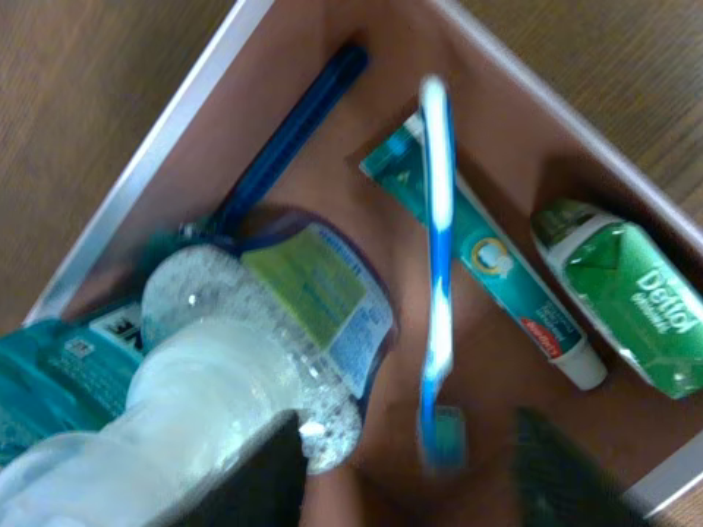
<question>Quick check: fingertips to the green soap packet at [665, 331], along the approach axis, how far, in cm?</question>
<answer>About 4.2 centimeters</answer>
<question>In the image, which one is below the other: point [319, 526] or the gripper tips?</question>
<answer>Point [319, 526]</answer>
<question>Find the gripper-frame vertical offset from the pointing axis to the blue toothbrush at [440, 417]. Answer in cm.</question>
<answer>10.9 centimeters down</answer>
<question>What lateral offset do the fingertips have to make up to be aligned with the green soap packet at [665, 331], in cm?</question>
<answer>7.2 centimeters to the right</answer>
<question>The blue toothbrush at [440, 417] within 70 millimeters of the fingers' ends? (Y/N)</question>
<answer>N</answer>
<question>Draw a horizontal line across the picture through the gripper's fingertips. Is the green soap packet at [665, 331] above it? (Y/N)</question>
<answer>Y</answer>
